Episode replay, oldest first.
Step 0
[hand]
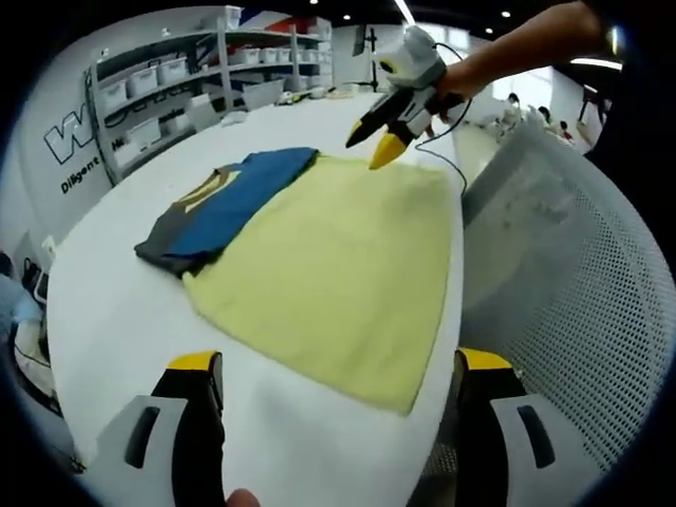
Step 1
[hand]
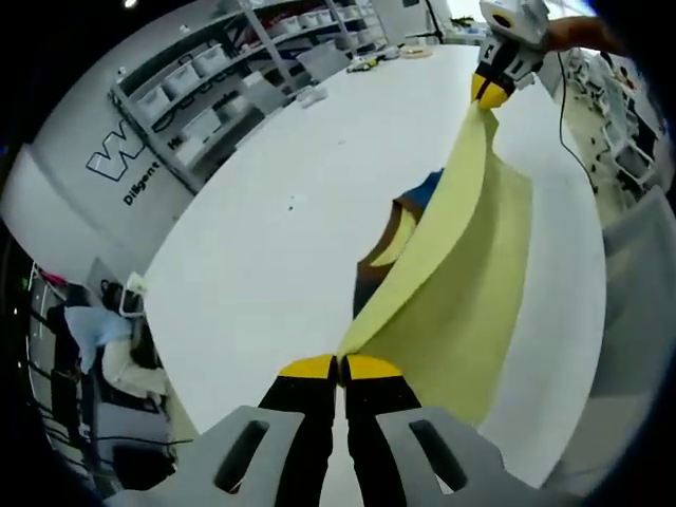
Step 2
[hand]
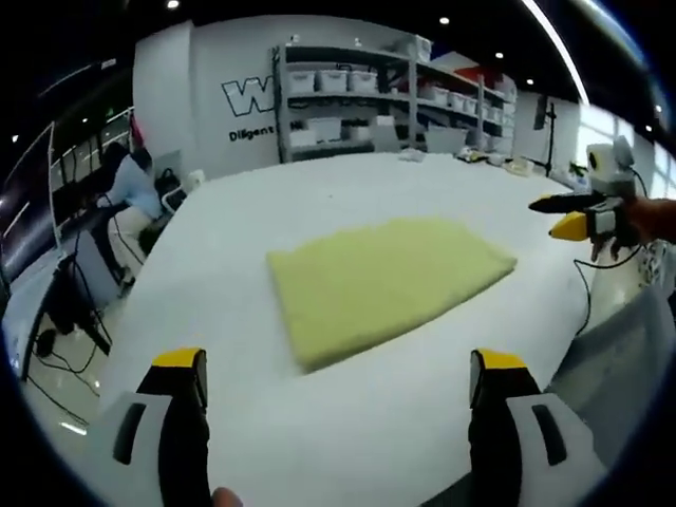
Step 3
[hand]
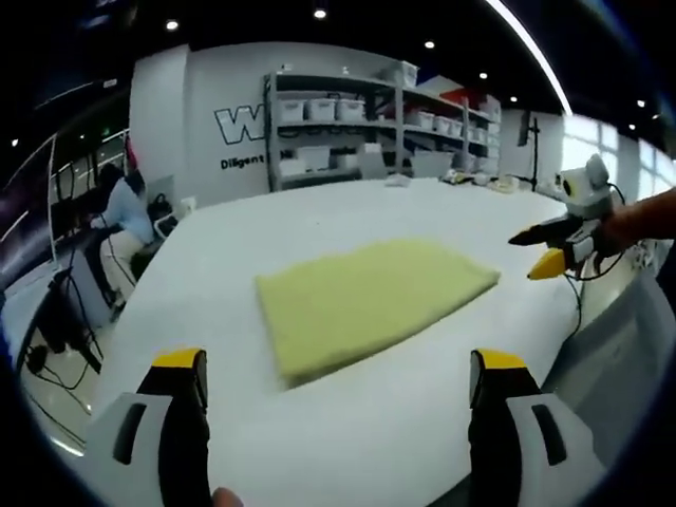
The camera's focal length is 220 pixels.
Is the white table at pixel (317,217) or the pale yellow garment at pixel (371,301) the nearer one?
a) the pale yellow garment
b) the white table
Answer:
a)
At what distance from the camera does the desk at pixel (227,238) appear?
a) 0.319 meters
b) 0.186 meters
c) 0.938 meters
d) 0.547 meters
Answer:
d)
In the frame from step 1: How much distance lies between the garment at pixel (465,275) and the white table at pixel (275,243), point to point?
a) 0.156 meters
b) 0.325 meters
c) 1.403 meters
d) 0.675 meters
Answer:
b)
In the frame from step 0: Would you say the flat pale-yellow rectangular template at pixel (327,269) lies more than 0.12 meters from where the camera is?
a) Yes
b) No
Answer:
a)
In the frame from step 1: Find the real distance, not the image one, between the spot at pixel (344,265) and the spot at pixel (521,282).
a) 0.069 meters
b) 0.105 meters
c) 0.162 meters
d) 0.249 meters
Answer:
d)
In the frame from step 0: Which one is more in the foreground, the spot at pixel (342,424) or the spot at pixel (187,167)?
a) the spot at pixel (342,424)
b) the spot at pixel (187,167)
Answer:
a)
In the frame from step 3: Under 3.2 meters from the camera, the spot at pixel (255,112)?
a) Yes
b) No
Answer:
a)
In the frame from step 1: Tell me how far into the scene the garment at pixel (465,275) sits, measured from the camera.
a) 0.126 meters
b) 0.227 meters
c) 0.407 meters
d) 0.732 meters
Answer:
b)
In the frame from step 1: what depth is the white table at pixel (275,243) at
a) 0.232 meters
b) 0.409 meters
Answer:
b)
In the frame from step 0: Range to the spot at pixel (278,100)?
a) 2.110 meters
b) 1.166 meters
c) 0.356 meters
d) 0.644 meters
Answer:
b)
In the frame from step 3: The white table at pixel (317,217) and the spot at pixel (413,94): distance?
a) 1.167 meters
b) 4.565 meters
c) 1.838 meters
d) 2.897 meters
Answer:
d)
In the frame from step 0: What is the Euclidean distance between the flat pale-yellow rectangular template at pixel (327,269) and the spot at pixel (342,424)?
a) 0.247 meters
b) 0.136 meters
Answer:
b)
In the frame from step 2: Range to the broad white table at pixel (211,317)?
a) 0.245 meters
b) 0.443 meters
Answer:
a)
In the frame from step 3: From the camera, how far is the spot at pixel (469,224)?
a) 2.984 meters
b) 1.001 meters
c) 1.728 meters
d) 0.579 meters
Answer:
d)
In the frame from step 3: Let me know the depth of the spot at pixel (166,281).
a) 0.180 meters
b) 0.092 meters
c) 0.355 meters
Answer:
c)
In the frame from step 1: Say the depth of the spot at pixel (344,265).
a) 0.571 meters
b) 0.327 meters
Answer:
b)
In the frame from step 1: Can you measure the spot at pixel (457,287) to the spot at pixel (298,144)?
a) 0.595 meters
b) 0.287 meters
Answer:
a)
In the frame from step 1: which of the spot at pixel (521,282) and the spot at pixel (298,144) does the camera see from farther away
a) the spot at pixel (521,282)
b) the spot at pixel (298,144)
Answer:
b)
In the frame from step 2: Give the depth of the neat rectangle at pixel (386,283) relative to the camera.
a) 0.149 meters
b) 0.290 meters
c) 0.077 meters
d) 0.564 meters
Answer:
b)
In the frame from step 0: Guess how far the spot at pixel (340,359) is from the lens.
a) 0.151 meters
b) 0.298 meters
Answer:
a)
